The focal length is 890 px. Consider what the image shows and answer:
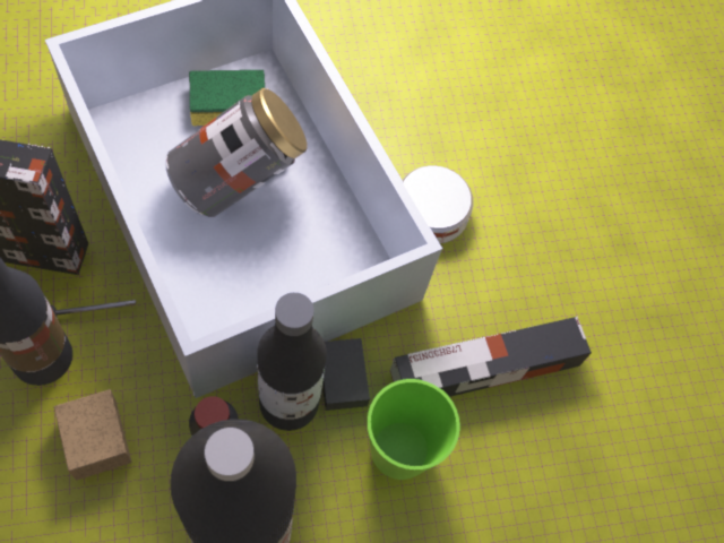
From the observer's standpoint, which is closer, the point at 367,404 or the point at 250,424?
the point at 250,424

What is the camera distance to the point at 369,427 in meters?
0.794

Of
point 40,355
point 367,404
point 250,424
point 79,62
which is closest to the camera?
point 250,424

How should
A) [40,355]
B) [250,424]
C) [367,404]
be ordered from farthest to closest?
[367,404] > [40,355] > [250,424]

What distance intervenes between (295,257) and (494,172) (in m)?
0.259

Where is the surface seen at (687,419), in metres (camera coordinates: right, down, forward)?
(0.338, 0.153, 0.925)

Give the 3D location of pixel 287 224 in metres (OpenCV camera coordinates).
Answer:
(-0.081, -0.052, 0.979)

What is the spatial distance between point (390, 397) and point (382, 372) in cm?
8.5

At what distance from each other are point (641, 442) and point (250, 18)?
630 millimetres

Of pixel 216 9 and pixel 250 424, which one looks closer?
pixel 250 424

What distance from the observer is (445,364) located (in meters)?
0.883

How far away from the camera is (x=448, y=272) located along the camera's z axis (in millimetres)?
975

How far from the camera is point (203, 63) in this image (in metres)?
1.046

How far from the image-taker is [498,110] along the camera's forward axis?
3.535ft

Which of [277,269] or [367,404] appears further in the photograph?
[277,269]

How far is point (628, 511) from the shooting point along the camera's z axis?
0.876 metres

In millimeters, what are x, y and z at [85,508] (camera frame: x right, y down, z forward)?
(-258, 221, 831)

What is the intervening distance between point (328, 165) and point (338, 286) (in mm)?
238

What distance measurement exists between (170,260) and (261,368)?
0.787ft

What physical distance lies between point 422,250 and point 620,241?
28.9 cm

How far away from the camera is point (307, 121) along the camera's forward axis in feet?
3.416

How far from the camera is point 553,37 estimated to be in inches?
44.72

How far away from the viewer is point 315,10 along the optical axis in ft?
3.673
